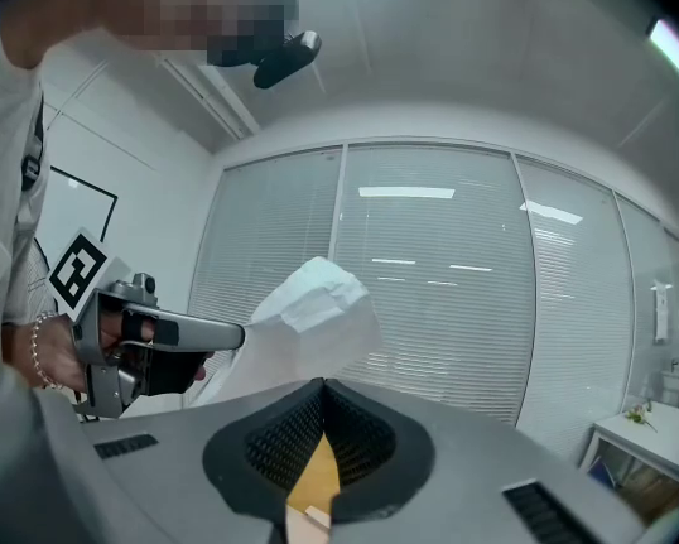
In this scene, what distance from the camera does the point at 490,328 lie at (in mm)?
754

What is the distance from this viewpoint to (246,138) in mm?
1454

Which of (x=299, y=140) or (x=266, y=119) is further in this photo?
(x=266, y=119)

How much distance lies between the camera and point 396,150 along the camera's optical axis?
1.084 m

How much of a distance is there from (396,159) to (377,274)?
2.401 ft

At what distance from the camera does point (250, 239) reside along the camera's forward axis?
3.912ft

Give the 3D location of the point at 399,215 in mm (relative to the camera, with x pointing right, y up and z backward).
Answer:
(323, 304, -989)

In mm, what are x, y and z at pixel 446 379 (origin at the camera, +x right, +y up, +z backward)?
(499, -484, -751)

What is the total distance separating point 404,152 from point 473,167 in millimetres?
430

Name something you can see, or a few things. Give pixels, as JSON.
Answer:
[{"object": "lifted paper", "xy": [309, 311]}]

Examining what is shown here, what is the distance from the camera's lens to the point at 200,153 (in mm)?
1435

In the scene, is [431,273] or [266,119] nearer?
[431,273]

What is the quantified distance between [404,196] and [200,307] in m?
1.569

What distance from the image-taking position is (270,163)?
1.304 metres

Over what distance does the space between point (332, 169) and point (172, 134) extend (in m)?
1.567

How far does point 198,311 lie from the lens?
1192 millimetres

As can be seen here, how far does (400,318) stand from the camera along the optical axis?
34.36 inches
